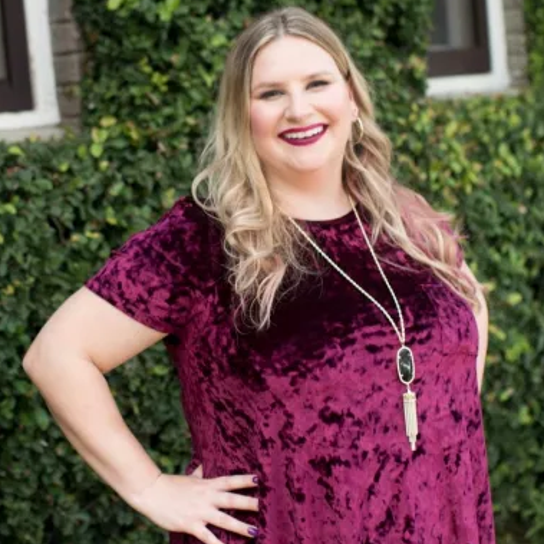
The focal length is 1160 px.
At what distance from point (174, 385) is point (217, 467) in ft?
5.49

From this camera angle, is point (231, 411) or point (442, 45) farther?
point (442, 45)

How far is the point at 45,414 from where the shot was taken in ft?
11.7

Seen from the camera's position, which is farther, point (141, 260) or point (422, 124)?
point (422, 124)

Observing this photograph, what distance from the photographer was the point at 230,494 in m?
2.23

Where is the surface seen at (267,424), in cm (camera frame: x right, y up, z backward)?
(-1, -29, -221)

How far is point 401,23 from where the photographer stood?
15.1ft

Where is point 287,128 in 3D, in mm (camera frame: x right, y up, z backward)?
(31, 282, -2271)

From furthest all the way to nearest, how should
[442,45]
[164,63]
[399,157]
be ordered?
[442,45], [399,157], [164,63]

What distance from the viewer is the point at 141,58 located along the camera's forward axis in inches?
153

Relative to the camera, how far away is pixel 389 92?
456 centimetres

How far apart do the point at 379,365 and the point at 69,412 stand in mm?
609

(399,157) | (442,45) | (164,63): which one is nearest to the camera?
(164,63)

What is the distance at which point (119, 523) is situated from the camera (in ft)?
12.6

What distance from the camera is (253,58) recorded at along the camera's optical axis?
7.49 feet

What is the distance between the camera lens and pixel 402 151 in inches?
183

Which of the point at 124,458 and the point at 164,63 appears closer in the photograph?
the point at 124,458

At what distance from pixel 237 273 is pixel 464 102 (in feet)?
10.4

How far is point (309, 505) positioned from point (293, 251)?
0.49 metres

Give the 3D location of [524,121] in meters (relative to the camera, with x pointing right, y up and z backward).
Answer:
(1.15, 0.69, -5.31)

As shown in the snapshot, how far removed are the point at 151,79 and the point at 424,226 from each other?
1660 mm

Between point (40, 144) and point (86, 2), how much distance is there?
1.84 feet

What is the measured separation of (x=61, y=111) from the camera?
4086 millimetres
